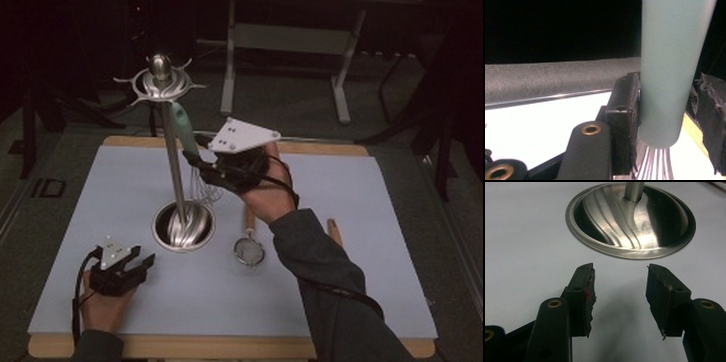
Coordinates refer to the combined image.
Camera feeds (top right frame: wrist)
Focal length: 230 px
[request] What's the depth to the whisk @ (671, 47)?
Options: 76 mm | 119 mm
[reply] 76 mm
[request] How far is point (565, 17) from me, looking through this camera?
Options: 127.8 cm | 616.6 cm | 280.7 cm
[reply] 127.8 cm
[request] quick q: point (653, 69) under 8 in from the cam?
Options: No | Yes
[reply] Yes
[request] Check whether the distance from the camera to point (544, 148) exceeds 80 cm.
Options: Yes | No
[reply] No
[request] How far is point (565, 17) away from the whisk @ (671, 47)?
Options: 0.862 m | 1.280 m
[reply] 1.280 m
